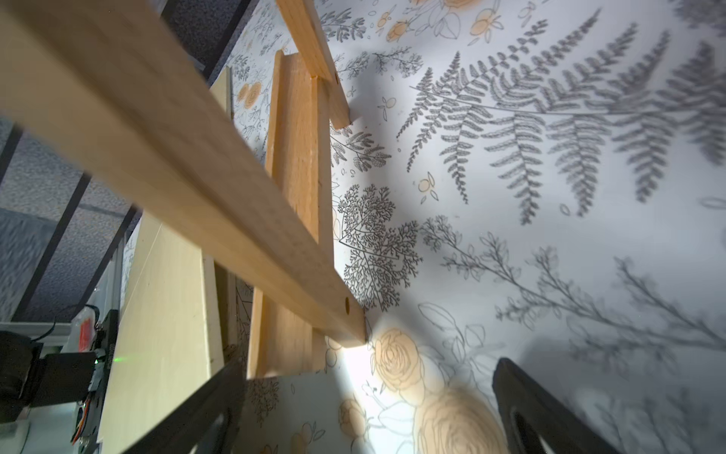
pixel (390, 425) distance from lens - 4.9 inches
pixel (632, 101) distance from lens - 4.1 inches
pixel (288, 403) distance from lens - 6.5 inches
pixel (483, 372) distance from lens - 4.3 inches
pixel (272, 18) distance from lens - 15.8 inches
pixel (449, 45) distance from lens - 6.7 inches
